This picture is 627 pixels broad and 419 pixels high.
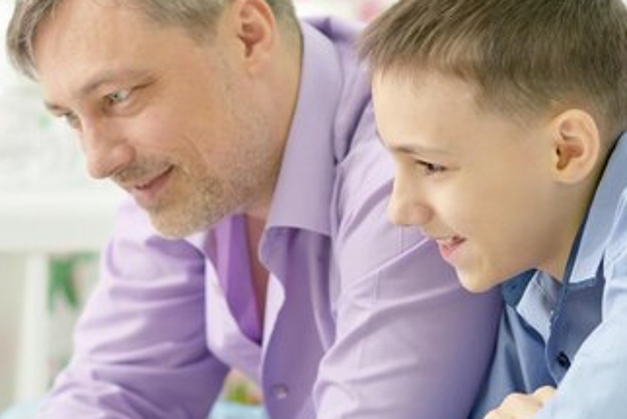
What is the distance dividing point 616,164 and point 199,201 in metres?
0.51

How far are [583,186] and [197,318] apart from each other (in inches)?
26.5

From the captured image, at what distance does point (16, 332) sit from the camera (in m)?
2.96

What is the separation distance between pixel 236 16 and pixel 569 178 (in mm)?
509

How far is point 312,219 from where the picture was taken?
5.84 ft

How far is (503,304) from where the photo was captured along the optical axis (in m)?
1.65

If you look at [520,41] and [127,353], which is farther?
[127,353]

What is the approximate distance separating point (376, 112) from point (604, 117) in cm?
17

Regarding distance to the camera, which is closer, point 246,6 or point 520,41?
point 520,41

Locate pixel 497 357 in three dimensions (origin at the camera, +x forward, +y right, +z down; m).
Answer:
(1.64, 0.15, 0.12)

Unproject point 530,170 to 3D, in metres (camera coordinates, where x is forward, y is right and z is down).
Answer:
(1.41, 0.16, -0.03)

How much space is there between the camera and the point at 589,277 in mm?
1396

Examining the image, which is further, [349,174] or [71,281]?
[71,281]

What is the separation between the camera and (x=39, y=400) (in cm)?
217

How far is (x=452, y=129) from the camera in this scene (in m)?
1.41

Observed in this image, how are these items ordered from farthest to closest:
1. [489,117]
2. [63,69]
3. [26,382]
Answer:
1. [26,382]
2. [63,69]
3. [489,117]

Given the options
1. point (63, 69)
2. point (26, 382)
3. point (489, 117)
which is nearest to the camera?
point (489, 117)

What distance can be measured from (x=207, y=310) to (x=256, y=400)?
1217 millimetres

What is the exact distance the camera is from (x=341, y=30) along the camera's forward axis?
6.44 feet

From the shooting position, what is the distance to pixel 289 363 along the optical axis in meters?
1.86

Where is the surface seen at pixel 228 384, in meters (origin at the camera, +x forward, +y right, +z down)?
(3.18, -0.14, 0.29)

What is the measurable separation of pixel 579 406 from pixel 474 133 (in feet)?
0.92

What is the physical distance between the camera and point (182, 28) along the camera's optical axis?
70.5 inches
